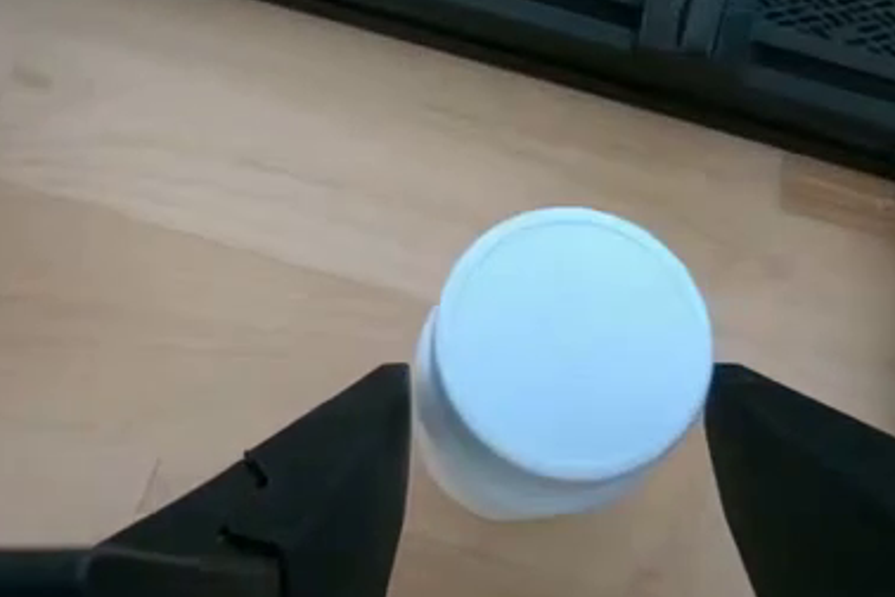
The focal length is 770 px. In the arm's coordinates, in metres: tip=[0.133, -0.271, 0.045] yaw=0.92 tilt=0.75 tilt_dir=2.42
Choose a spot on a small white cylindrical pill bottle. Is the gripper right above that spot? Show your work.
Small white cylindrical pill bottle: pixel (576, 344)
Spot straight below the gripper: (554, 392)
Offset right in the image ≈ 0.001 m
Offset up in the image ≈ 0.002 m
Image right, in the arm's axes = (cos(yaw), sin(yaw)) = (cos(0.92), sin(0.92)) = (0.606, 0.796)
Image up, in the arm's axes = (-sin(yaw), cos(yaw)) = (-0.796, 0.606)
Move = offset right × image right + offset up × image up = 0.001 × (0.606, 0.796) + 0.002 × (-0.796, 0.606) = (-0.001, 0.002) m
New position = tip + move = (0.133, -0.271) + (-0.001, 0.002) = (0.132, -0.269) m
Distance to move = √((-0.001)² + 0.002²) = 0.002 m
Lined up (within 0.02 m)? 0.002 < 0.02, so yes
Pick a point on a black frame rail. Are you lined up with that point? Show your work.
Black frame rail: pixel (671, 81)
Spot straight below the gripper: (554, 392)
Offset right in the image ≈ 0.036 m
Offset up in the image ≈ 0.083 m
Image right, in the arm's axes = (cos(yaw), sin(yaw)) = (cos(0.92), sin(0.92)) = (0.606, 0.796)
Image up, in the arm's axes = (-sin(yaw), cos(yaw)) = (-0.796, 0.606)
Move = offset right × image right + offset up × image up = 0.036 × (0.606, 0.796) + 0.083 × (-0.796, 0.606) = (-0.044, 0.079) m
New position = tip + move = (0.133, -0.271) + (-0.044, 0.079) = (0.089, -0.192) m
Distance to move = √((-0.044)² + 0.079²) = 0.090 m
Lined up (within 0.02 m)? 0.090 ≥ 0.02, so no
